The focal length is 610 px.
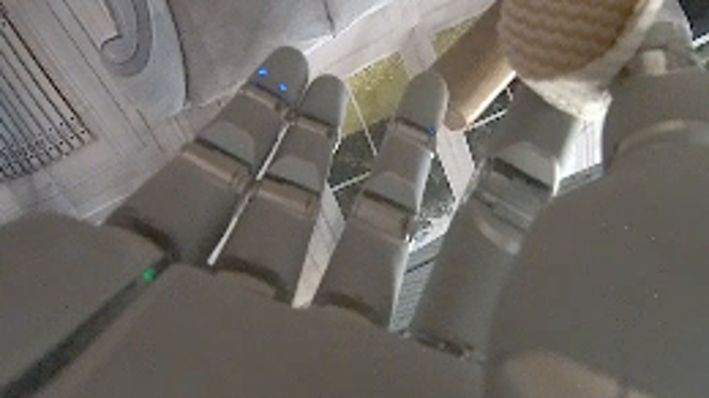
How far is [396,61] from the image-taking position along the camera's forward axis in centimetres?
77.4

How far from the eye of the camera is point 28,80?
691 millimetres

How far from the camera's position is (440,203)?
84.9cm

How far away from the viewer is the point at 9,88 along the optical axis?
0.695 m

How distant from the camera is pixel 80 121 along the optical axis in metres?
0.726

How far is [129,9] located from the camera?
0.672 metres

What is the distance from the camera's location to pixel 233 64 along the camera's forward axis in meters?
0.705

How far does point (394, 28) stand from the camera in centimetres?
75.4
